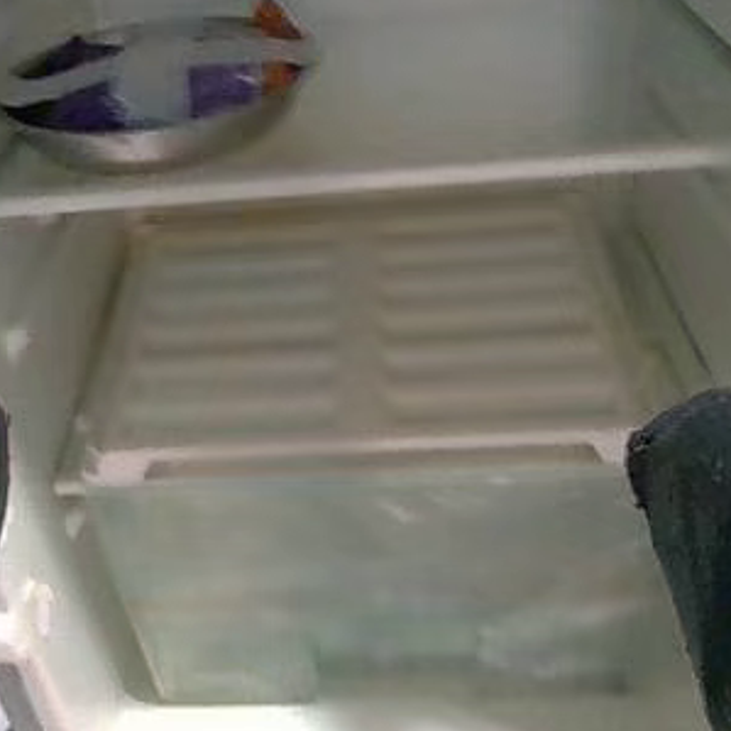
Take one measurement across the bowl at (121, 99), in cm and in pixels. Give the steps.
Physical span ≈ 14.8 cm
Edges: (9, 122), (314, 62)
Span in pixels = √((314 − 9)² + (122 − 62)²) = 311 px
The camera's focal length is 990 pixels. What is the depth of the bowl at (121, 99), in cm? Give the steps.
Distance from the camera = focal length × physical span / span in pixels = 990 × 14.8 / 311 = 47.1 cm
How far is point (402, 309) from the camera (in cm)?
61.2
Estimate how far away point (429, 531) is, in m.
0.57
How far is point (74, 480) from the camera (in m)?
0.55
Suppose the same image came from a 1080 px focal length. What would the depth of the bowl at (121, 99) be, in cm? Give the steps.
Distance from the camera = focal length × physical span / span in pixels = 1080 × 14.8 / 311 = 51.4 cm
